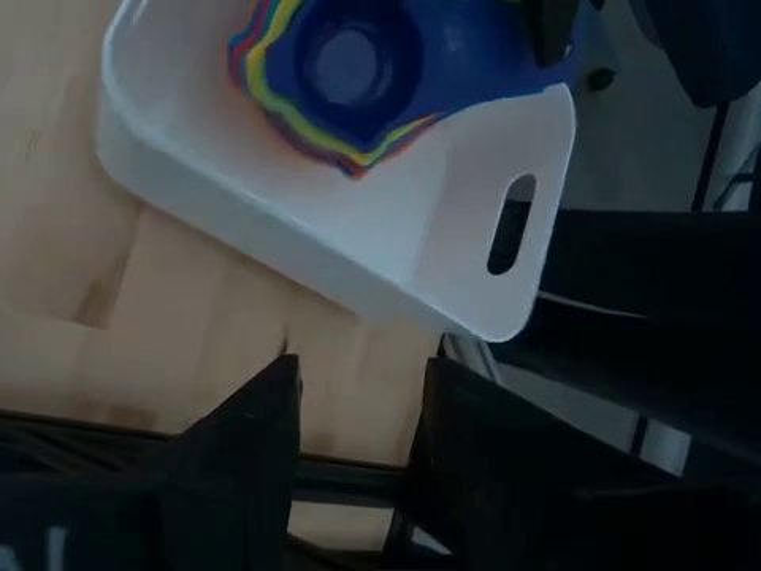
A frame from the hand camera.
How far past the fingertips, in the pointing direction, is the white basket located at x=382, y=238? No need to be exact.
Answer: Approximately 21 cm.
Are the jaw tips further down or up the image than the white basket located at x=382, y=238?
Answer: Down.
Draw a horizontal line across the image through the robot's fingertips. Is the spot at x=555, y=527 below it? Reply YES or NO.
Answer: YES.
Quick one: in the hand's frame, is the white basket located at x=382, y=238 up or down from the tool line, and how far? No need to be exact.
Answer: 2 cm down.
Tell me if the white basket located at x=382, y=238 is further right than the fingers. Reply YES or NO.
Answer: YES.
